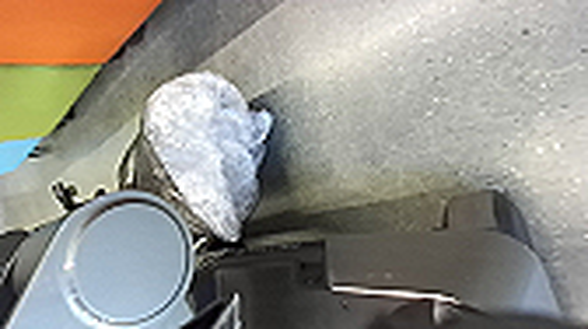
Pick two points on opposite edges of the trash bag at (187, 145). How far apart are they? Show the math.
Real size ≈ 20.0 cm
Edges: (141, 127), (254, 173)
Apparent size = sqrt((254 - 141)^2 + (173 - 127)^2) = 122 px
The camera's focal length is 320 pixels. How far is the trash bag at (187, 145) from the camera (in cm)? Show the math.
Depth = focal length * real size / apparent size = 320 * 20.0 / 122 = 52.5 cm
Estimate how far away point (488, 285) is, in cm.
25.4
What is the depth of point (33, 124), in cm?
105.5
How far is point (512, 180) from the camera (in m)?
0.434
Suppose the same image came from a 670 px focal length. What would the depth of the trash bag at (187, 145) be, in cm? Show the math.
Depth = focal length * real size / apparent size = 670 * 20.0 / 122 = 109.8 cm
